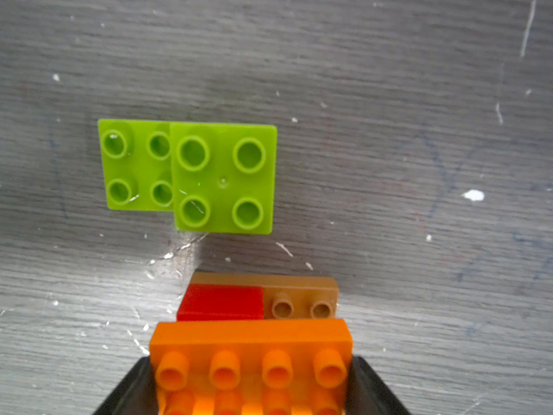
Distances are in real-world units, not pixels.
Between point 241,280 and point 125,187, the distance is 5.5 centimetres.
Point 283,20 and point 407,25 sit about 4.2 centimetres from each other.
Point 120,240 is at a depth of 11.5 centimetres.
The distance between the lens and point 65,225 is 11.3 centimetres.
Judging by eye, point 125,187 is 9.5 centimetres from the camera.
